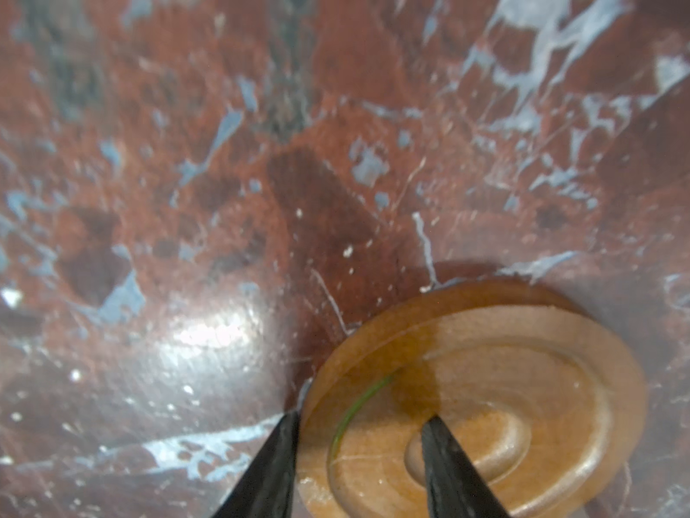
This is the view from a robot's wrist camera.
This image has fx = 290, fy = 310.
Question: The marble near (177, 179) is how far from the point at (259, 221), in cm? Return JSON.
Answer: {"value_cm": 1.9}

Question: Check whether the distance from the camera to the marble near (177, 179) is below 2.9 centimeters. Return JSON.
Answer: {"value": false}

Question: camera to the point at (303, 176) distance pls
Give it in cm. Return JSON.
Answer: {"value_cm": 6.6}

